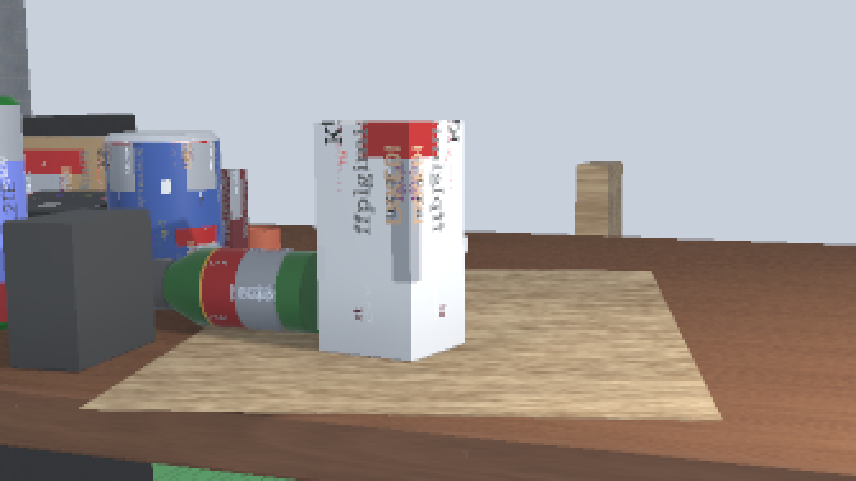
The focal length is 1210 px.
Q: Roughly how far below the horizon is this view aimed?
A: Around 7 deg
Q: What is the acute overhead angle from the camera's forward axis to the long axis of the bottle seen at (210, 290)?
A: Around 69 deg
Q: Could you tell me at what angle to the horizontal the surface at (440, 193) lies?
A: Around 90 deg
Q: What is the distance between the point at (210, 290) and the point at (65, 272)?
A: Around 107 millimetres
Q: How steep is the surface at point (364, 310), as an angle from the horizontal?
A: Around 90 deg
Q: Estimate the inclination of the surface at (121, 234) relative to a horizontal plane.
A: Around 90 deg
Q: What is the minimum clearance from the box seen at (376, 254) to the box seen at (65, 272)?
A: Around 99 millimetres
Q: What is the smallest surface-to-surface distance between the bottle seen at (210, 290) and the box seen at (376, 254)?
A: Around 27 millimetres
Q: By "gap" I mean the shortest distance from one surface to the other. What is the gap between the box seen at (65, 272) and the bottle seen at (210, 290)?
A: Around 25 millimetres
